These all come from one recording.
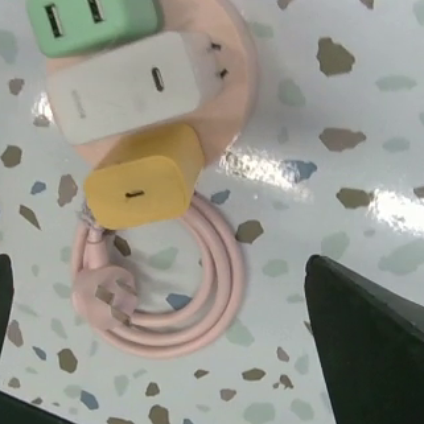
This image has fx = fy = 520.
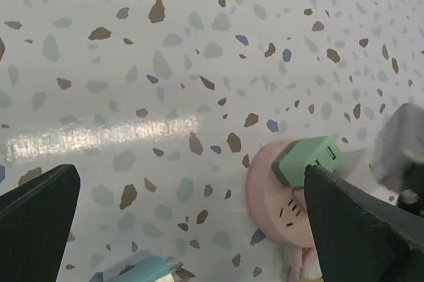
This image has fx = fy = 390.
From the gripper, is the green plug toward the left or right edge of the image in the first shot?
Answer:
left
